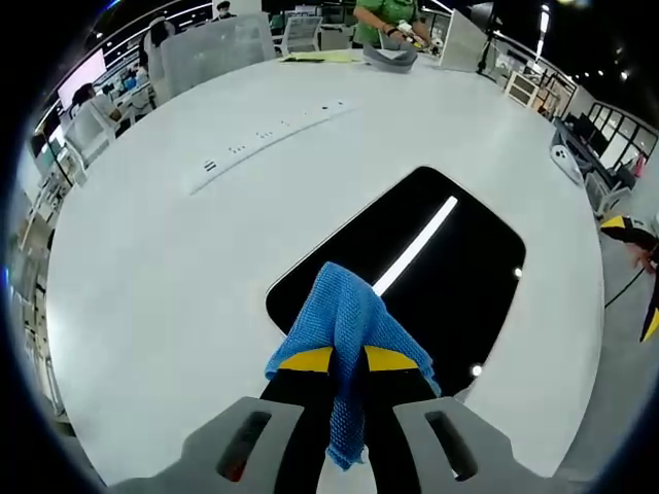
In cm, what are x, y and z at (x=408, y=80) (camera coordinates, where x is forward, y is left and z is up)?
(43.9, -18.5, 46.9)

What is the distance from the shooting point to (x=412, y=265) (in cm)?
16.7

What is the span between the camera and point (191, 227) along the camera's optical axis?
0.579 ft

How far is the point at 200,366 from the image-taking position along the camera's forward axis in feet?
0.39

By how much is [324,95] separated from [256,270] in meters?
0.35

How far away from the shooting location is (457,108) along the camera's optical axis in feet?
1.21

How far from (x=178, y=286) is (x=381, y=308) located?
0.17 m

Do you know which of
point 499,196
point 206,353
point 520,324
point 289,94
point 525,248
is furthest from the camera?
point 289,94

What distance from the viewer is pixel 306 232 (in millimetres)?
178

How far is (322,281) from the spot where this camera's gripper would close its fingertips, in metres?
0.04

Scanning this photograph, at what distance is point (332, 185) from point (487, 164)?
0.25m

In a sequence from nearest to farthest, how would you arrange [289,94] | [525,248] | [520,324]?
[520,324], [525,248], [289,94]

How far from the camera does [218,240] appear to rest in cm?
17.0

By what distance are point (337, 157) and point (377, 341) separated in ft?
0.64

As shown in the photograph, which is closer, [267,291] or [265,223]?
[267,291]

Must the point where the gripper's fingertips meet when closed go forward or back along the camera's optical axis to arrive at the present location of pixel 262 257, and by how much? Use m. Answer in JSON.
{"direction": "forward", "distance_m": 0.040}

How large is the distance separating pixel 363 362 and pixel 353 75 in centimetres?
59.5

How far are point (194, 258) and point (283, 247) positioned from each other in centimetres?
8.5

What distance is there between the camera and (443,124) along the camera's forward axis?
306 millimetres

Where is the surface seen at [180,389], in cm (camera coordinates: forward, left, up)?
(10.7, 12.4, -10.6)

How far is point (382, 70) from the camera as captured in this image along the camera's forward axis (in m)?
0.47

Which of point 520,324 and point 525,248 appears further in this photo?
point 525,248

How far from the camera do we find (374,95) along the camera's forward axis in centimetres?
34.4

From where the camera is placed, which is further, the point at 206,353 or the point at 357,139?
the point at 357,139

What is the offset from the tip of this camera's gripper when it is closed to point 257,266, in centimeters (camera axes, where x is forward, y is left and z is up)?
(3.7, 6.2, 3.9)

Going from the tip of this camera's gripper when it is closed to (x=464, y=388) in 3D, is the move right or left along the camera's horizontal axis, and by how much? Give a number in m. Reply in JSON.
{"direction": "right", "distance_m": 0.096}

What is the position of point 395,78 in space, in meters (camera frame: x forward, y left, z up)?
(0.433, -0.148, 0.465)
